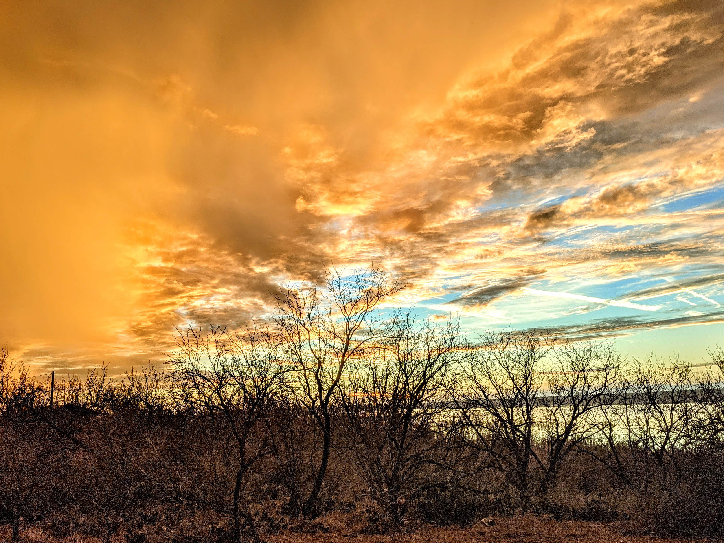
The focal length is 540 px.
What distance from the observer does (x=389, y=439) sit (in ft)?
47.1

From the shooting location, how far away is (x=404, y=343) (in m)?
15.6

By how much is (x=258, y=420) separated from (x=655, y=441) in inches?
488

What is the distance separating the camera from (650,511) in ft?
38.5

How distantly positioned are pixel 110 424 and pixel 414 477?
43.5 feet

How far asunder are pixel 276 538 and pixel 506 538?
4889 millimetres

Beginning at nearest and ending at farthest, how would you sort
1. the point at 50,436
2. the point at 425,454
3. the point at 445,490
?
1. the point at 445,490
2. the point at 425,454
3. the point at 50,436

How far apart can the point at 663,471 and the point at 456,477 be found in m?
6.54

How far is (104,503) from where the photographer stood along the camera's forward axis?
12.6 meters

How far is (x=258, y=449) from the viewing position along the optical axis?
563 inches

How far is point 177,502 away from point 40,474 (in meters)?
5.54

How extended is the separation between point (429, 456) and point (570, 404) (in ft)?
15.8

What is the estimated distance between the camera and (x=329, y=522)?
41.5ft

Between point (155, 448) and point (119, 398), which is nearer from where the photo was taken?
point (155, 448)

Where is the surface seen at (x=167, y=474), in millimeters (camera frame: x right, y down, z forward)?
(-4474, 4716, 12695)

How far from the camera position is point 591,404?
16.7 meters

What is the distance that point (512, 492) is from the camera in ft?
46.8

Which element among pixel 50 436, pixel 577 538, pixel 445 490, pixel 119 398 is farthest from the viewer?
pixel 119 398

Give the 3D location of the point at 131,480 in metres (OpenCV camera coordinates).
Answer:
(-5.99, 5.49, 14.34)

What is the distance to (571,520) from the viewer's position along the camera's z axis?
13.1m

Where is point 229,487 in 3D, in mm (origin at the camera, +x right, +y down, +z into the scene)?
(-3432, 5664, 14199)

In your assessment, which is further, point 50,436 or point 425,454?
point 50,436

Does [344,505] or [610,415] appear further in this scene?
[610,415]
